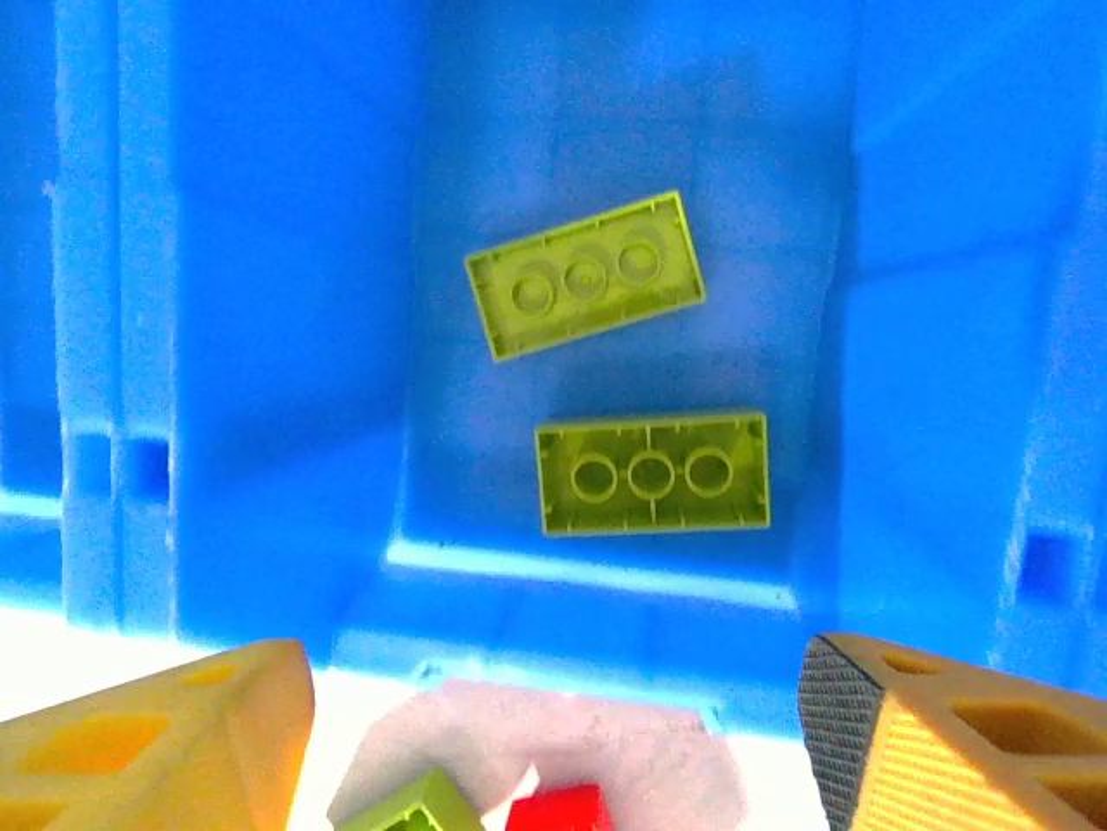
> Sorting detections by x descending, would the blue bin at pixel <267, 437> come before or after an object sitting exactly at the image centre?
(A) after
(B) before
A
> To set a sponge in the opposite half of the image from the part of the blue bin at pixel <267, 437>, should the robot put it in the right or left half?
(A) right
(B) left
A
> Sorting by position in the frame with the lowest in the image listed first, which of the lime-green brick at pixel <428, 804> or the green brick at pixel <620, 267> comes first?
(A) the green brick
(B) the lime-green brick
B
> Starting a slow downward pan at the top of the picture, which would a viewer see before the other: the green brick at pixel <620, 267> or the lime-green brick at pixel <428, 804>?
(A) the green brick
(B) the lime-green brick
A
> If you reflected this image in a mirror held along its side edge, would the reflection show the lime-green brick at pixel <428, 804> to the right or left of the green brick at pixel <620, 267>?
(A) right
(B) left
A
